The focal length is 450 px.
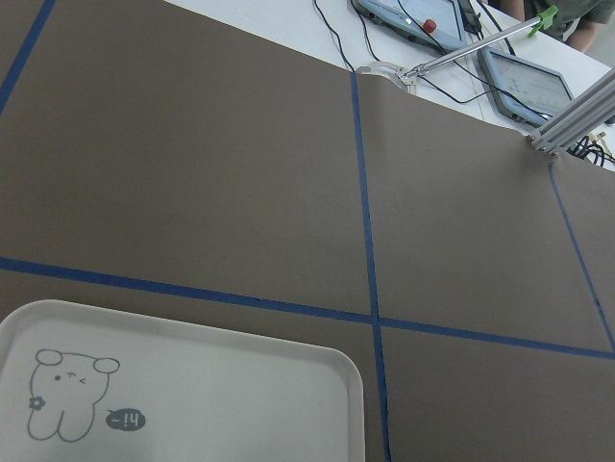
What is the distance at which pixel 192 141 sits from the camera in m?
0.496

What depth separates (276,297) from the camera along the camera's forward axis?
44.7 centimetres

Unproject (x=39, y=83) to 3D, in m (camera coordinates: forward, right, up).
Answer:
(0.450, -0.271, 0.152)

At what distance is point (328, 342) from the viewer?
0.448 metres

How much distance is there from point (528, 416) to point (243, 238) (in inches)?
15.03

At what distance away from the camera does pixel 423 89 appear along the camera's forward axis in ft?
3.114

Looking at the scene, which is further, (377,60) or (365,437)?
(377,60)

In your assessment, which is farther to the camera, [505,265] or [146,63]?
[505,265]

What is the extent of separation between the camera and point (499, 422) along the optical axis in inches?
19.27

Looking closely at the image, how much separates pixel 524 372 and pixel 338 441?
0.274m

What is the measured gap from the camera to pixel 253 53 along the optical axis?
0.612 metres

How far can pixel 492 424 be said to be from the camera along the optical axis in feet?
1.589

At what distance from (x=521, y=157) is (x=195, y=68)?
1.849 feet

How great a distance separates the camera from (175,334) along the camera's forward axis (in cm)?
38.4

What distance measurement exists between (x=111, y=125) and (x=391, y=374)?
0.387 metres

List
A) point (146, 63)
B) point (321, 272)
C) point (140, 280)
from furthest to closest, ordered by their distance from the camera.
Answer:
point (146, 63) → point (321, 272) → point (140, 280)

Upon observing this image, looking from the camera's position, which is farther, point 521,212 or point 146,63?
point 521,212

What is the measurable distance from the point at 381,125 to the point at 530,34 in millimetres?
979

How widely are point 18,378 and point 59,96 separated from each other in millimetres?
279

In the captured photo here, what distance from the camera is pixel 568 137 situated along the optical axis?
2.554 ft

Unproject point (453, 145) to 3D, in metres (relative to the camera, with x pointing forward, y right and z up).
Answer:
(0.707, 0.229, 0.139)

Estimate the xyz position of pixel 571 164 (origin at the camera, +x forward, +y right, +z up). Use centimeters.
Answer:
(84.6, 50.0, 13.2)

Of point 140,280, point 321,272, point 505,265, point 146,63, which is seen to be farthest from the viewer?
point 505,265
